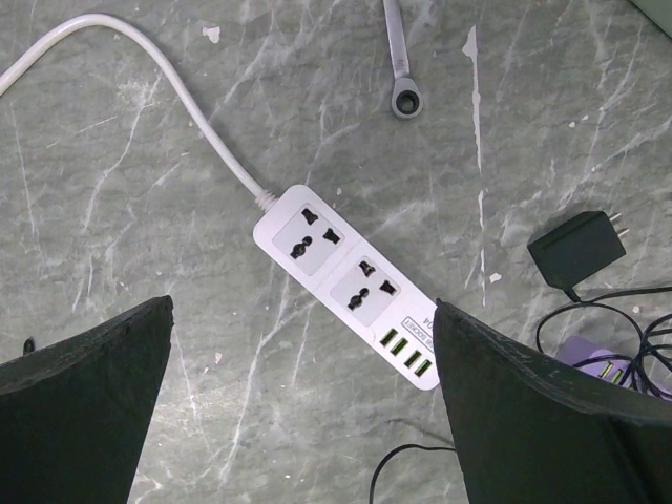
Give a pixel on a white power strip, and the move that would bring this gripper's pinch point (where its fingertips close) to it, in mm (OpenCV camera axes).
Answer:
(349,278), offset (20, -1, 142)

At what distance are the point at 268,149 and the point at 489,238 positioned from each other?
169 millimetres

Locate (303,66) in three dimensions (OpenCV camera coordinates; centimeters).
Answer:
(-2.2, -12.7, 30.9)

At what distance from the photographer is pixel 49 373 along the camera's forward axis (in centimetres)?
8.2

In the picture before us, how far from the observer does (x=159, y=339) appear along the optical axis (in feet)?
0.439

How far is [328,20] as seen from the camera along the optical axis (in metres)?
0.308

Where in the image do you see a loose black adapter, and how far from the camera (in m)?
[576, 247], 0.306 m

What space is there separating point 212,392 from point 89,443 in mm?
236

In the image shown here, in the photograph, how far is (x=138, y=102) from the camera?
0.301 m

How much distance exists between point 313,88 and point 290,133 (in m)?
0.035

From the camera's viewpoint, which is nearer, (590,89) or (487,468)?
(487,468)

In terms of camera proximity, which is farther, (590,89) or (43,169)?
(590,89)

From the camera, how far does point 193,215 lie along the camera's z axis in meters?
0.309

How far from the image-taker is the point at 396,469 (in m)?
0.334

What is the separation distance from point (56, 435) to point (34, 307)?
0.273 meters

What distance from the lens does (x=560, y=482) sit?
2.79 inches

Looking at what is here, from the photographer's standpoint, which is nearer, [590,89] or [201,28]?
[201,28]

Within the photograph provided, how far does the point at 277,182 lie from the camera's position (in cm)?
31.3

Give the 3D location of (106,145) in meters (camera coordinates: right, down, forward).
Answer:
(-0.156, -0.072, 0.301)

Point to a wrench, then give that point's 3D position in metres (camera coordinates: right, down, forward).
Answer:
(401, 63), at (0.044, -0.127, 0.308)
